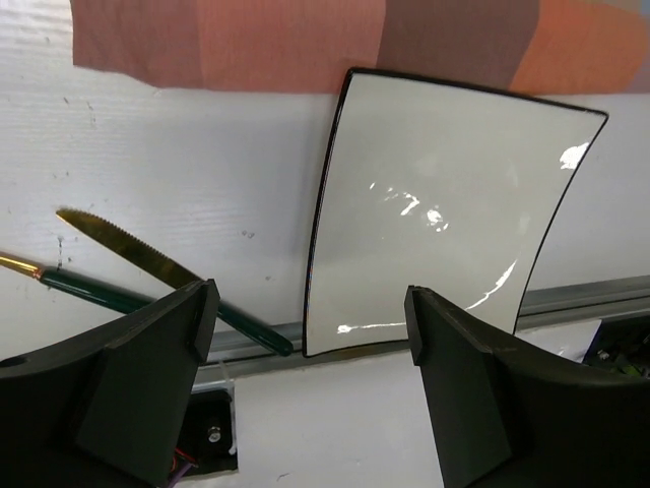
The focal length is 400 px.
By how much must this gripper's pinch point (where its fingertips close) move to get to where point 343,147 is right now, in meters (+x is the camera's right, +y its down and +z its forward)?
(0.019, -0.084, 0.119)

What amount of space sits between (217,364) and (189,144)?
18.7 cm

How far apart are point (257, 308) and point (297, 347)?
0.056 meters

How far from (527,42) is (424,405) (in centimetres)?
34.7

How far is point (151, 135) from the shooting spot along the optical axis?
23.8cm

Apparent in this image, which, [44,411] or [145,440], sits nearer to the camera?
[44,411]

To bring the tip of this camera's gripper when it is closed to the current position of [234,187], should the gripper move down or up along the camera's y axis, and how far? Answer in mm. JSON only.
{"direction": "up", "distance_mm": 57}

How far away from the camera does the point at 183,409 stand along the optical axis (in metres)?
0.126

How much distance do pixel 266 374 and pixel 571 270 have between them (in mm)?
320

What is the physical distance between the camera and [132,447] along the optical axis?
0.303 feet

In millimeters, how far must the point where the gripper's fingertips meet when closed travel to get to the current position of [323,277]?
164

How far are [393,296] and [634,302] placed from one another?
319mm

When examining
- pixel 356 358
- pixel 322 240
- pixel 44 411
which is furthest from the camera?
pixel 356 358

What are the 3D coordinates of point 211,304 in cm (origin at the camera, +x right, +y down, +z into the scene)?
(-4.5, 2.2, 15.8)

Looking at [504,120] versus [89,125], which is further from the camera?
[504,120]

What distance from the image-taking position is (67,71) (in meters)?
0.212

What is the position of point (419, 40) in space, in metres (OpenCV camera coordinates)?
(0.058, -0.126, 0.241)

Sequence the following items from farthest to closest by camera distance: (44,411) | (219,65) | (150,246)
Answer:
(150,246) → (219,65) → (44,411)

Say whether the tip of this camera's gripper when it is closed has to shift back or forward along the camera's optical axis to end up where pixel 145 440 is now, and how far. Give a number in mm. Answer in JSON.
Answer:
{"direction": "back", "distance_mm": 50}

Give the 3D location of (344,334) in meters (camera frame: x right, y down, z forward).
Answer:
(0.016, 0.072, 0.329)

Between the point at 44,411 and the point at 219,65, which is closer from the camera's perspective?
the point at 44,411

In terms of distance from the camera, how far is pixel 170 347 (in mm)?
114

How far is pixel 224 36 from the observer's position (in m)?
0.215

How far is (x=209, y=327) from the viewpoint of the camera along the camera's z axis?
0.503 ft

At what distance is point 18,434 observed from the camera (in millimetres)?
60

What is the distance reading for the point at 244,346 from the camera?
1.085 feet

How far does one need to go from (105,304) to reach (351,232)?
18.1 cm
